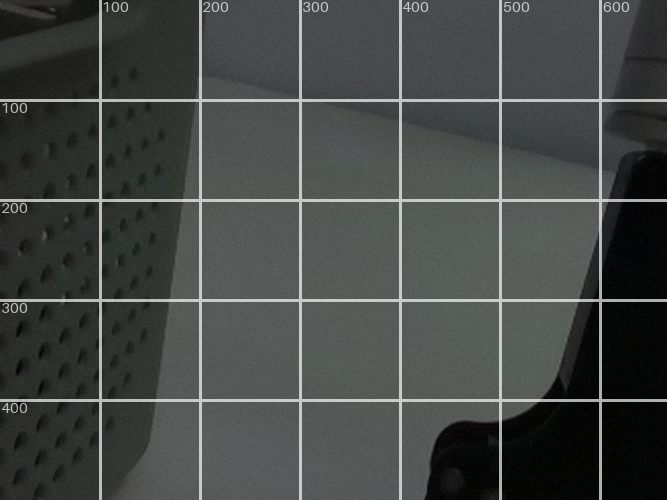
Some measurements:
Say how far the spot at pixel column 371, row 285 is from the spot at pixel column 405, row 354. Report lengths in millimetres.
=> 71
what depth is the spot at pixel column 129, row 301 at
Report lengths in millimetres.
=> 348
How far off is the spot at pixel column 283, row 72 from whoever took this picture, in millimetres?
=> 904
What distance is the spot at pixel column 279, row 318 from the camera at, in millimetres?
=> 532
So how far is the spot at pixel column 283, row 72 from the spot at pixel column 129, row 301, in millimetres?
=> 575
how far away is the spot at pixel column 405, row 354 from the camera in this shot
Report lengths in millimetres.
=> 514
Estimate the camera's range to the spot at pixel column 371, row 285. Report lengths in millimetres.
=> 578
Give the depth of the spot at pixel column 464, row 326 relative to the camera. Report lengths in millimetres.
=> 550
